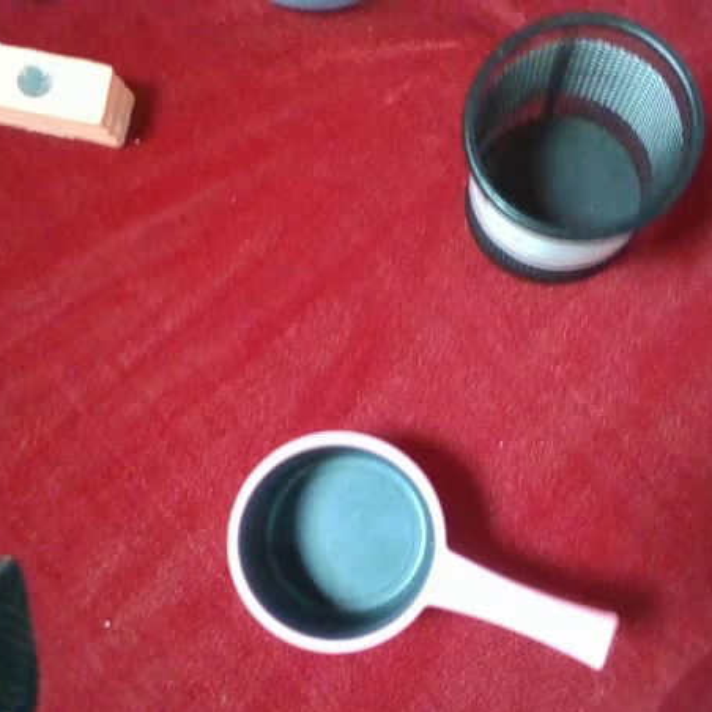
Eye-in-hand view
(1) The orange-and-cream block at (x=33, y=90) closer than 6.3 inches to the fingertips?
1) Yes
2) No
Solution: 2
